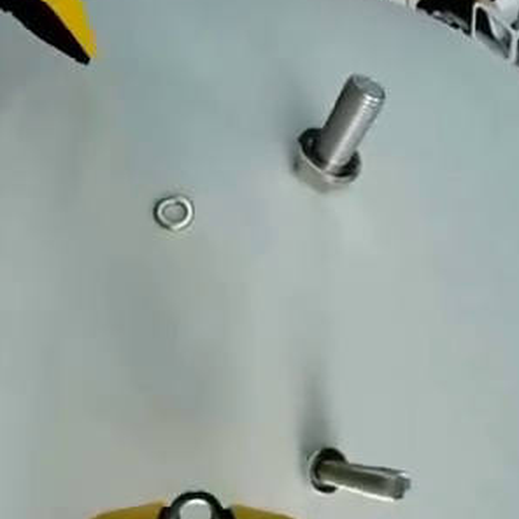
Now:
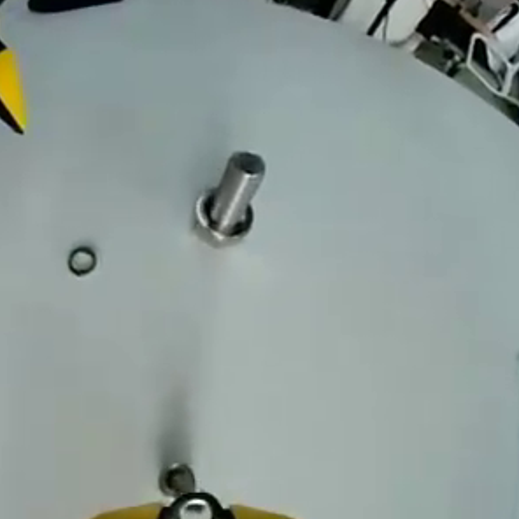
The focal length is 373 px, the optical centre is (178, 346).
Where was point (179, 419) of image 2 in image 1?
[315, 393]
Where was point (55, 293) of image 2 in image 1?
[143, 250]
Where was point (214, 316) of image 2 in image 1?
[336, 268]
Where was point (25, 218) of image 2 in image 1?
[92, 170]
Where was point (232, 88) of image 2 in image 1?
[292, 43]
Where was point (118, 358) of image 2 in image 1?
[234, 323]
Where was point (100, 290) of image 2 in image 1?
[197, 244]
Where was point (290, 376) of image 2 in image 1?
[421, 332]
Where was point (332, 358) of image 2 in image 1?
[455, 311]
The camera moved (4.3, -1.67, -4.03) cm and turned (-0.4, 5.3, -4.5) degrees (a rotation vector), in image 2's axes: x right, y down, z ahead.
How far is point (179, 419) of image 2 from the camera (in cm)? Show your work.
Match in image 1: (315, 393)
Lens distortion: too large to triangulate
Depth: about 20.0 cm
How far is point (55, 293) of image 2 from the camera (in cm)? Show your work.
Match in image 1: (143, 250)
Lens distortion: too large to triangulate
Depth: about 20.5 cm
